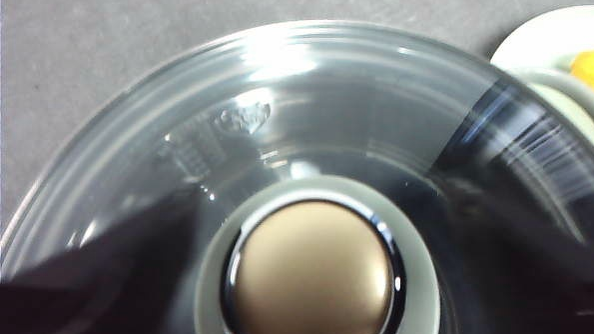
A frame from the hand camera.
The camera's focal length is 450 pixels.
Query: Does the right side of the frame lie nearer to the plate located at column 549, row 40 than the left side does?
Result: yes
Query: If you were aiming the camera, would you swing it left or right to put the plate located at column 549, row 40 dead centre?
Result: right
